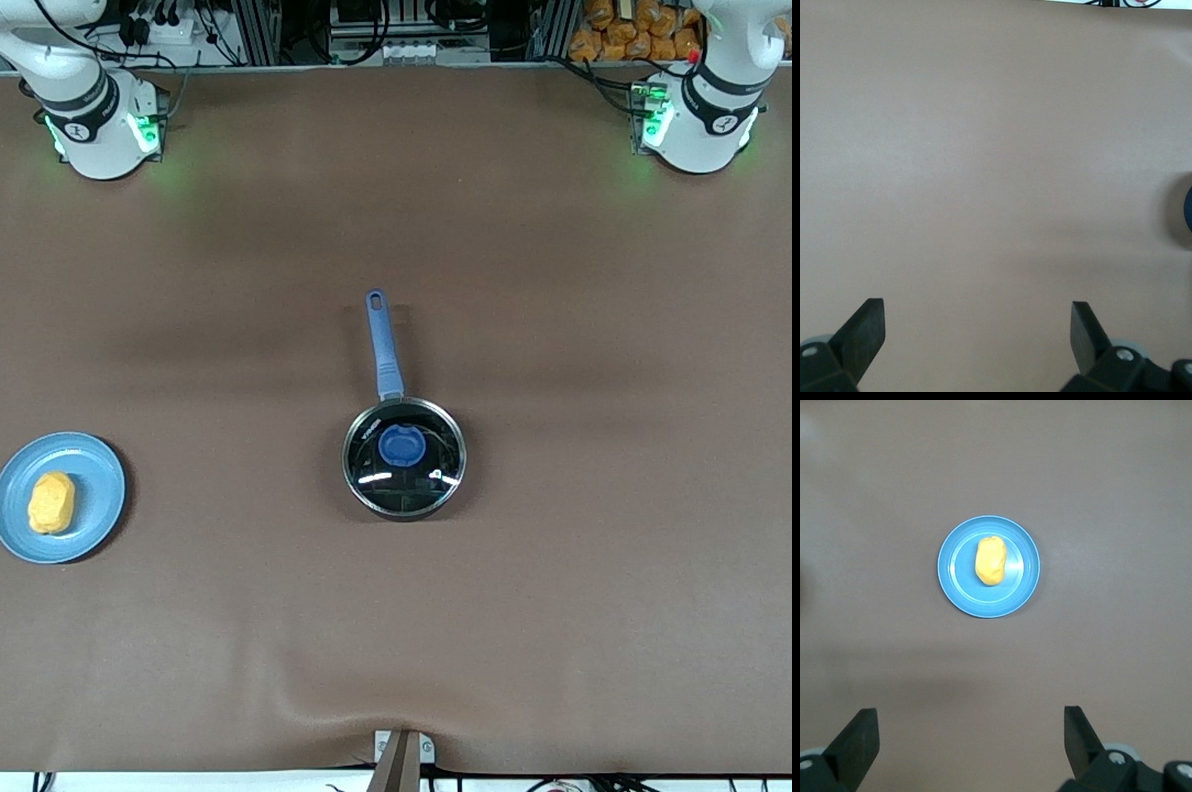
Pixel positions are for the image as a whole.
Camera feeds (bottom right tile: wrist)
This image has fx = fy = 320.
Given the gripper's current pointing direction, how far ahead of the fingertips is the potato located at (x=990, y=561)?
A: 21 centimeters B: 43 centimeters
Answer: B
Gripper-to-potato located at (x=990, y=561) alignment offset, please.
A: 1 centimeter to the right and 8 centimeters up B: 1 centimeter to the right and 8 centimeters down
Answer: A
